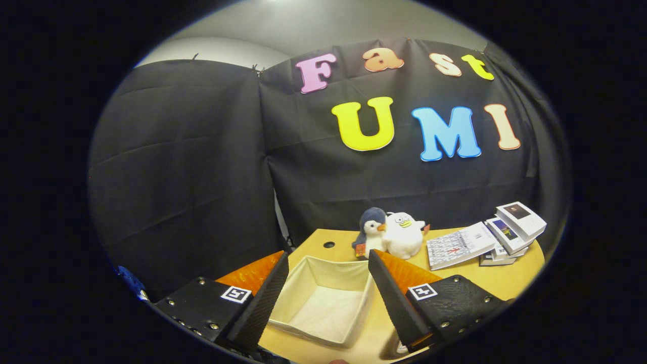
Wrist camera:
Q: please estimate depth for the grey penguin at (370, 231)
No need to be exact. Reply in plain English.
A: The depth of the grey penguin at (370, 231) is 52 cm.
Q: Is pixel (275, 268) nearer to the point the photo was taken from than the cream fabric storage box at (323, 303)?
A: Yes
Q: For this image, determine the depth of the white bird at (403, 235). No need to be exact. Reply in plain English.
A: The white bird at (403, 235) is at a depth of 50 cm.
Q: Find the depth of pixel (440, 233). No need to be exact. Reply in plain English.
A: Relative to the camera, pixel (440, 233) sits at a depth of 57 cm.
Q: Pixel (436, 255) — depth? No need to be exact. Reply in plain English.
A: Pixel (436, 255) has a depth from the camera of 42 cm.
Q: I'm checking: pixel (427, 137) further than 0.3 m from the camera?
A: Yes
